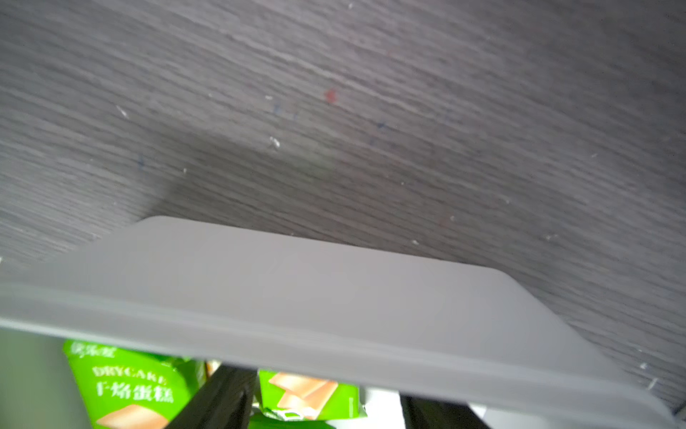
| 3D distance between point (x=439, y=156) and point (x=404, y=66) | 33 millimeters. |
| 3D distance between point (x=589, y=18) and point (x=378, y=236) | 95 millimeters. |
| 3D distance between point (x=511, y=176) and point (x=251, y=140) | 101 millimeters. |
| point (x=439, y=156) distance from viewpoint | 91 millimeters. |
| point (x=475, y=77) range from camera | 83 millimeters. |
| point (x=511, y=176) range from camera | 92 millimeters. |
